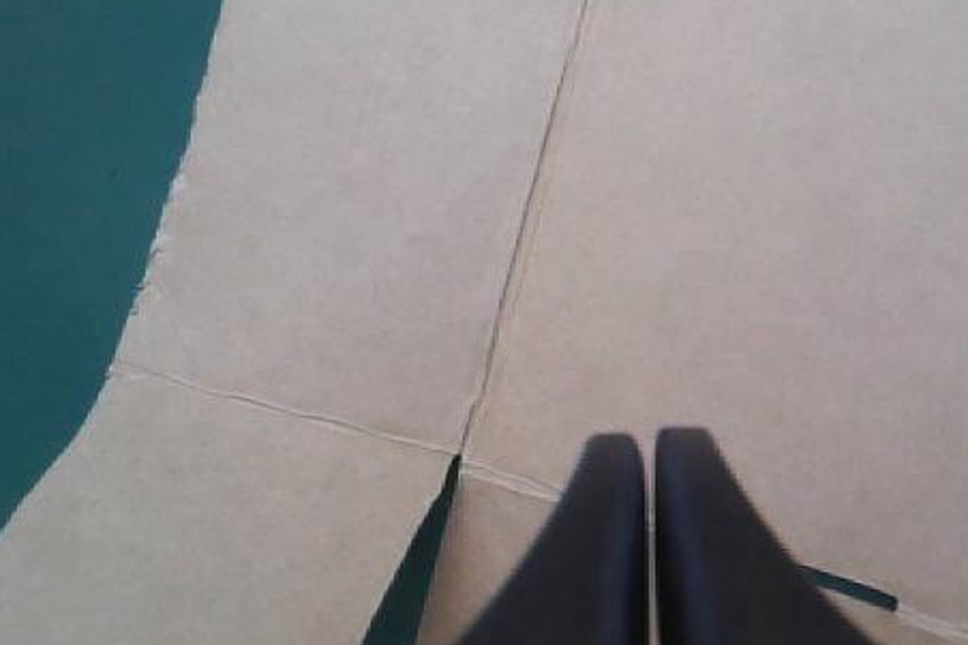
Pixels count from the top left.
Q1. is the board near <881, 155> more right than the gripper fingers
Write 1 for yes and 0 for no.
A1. 1

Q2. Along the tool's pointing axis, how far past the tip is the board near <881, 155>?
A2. About 15.6 centimeters

